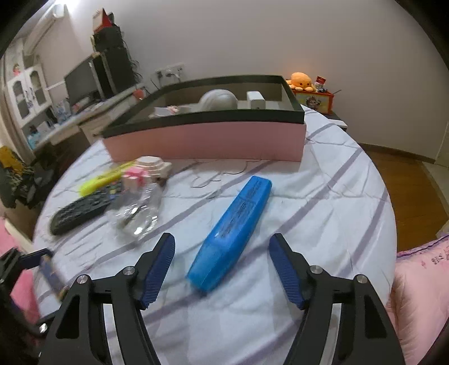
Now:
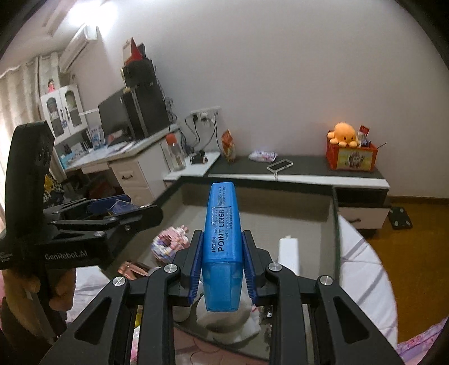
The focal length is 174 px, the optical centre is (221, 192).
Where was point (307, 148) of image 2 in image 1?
hidden
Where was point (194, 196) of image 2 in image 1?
[175, 100]
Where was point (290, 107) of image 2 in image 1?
[249, 60]
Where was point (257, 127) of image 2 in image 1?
hidden
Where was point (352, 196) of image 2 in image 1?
hidden
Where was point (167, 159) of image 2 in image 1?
hidden
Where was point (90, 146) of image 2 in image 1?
[55, 122]
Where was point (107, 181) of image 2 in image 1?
[73, 156]
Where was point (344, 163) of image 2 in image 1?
hidden
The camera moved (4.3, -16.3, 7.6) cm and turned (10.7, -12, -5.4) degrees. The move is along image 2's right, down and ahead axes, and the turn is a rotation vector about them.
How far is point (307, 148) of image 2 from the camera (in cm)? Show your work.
In image 1: hidden, so can't triangulate
Depth by eye ≈ 107.8 cm
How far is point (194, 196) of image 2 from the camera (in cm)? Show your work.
In image 1: (175, 100)
Lens distortion: too large to triangulate
Depth by eye ≈ 34.1 cm
